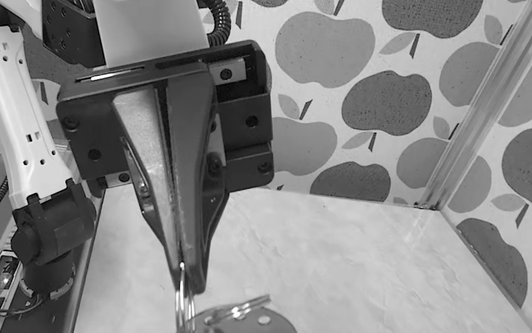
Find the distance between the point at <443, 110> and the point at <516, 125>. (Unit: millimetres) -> around 121 mm
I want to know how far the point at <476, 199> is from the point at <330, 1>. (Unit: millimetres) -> around 496 mm
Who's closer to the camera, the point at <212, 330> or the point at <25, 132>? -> the point at <212, 330>
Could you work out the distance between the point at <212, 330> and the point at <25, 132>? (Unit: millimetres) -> around 419 mm
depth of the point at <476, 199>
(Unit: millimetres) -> around 917 mm
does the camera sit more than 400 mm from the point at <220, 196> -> no
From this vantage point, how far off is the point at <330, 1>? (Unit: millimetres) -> around 714 mm
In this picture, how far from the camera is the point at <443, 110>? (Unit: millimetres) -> around 894 mm
